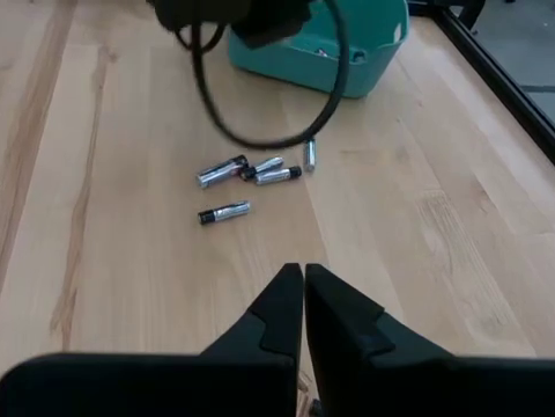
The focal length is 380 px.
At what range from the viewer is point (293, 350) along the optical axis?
5.9 centimetres

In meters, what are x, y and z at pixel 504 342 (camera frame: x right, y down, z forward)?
(0.171, 0.101, 0.284)

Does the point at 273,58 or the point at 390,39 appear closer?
the point at 273,58

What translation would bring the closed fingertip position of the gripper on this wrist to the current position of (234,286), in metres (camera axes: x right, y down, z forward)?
(-0.040, 0.038, 0.165)

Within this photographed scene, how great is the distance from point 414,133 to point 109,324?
35.8cm

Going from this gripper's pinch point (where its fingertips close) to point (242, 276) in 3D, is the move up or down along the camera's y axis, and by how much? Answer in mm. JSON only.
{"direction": "down", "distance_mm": 32}

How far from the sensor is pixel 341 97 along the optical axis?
1.325 ft

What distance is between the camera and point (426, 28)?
1.969 ft

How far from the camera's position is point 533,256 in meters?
0.340

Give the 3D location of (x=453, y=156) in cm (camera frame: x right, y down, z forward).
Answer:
(19.1, -5.6, 41.0)

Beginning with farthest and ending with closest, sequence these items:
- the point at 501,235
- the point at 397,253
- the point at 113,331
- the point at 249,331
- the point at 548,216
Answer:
the point at 548,216
the point at 501,235
the point at 397,253
the point at 113,331
the point at 249,331

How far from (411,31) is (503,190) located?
1.053 ft

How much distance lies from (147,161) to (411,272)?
0.247 meters

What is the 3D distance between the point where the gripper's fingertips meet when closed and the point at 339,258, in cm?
20.1

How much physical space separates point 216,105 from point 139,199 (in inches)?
5.70

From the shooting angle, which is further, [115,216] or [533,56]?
[533,56]

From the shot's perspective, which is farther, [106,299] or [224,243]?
[224,243]

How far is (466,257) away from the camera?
0.328m

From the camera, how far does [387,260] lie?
12.28 inches

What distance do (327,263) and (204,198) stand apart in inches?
4.61

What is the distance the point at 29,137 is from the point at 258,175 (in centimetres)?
21.0

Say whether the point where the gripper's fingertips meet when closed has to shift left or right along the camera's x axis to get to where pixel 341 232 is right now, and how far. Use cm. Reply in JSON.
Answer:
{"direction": "right", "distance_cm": 4.7}

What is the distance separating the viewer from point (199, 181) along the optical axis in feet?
1.068

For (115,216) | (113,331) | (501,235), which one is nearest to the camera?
(113,331)

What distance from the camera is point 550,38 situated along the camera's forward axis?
293.4 centimetres

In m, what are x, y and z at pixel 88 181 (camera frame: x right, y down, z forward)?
(-0.160, -0.023, 0.311)

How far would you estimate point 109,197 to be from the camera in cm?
30.4
